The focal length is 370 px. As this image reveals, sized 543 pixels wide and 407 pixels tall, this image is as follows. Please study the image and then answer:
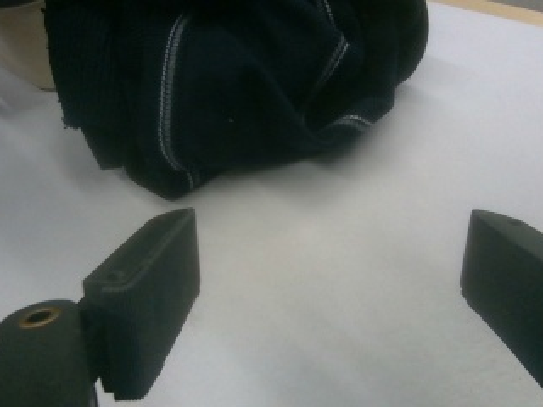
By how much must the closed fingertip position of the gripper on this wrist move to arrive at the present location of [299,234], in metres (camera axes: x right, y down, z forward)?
(0.000, 0.012, 0.108)

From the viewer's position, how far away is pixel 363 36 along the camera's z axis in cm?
23.4

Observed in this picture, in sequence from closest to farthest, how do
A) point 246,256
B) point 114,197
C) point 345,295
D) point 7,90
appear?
point 345,295 → point 246,256 → point 114,197 → point 7,90

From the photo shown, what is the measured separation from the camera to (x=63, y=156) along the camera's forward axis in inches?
11.38

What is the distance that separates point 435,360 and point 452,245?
68 millimetres

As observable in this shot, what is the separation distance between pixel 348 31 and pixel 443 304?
0.562 ft

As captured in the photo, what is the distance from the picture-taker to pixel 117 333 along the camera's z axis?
6.7 cm

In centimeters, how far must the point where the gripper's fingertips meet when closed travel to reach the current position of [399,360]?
9.5

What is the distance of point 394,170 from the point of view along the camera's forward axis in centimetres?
24.7

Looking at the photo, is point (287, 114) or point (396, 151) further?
point (396, 151)

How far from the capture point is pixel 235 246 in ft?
0.716

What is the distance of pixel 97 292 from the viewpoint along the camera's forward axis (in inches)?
2.61

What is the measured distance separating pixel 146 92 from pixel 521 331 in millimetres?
206

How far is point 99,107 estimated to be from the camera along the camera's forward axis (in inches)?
8.71

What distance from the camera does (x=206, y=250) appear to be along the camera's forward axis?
8.62 inches

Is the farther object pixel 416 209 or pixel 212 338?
pixel 416 209

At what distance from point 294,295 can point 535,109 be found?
0.246m

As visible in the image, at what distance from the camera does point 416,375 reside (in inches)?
6.32

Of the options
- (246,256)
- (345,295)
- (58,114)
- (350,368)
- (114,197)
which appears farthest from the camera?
(58,114)

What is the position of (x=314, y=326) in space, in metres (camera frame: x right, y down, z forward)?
(0.022, 0.061, 0.181)

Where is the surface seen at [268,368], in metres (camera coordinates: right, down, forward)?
(-0.001, 0.077, 0.171)

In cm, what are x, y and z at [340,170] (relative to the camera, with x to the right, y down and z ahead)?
(4.8, -2.3, 25.2)

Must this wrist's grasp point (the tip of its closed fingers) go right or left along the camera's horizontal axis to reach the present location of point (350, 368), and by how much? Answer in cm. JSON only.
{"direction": "right", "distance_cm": 2.0}

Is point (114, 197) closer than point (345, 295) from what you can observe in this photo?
No

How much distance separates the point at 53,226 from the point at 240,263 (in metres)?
0.127

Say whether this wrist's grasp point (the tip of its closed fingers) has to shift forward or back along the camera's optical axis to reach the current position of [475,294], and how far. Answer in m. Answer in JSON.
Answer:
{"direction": "back", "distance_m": 0.024}

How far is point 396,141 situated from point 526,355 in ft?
0.693
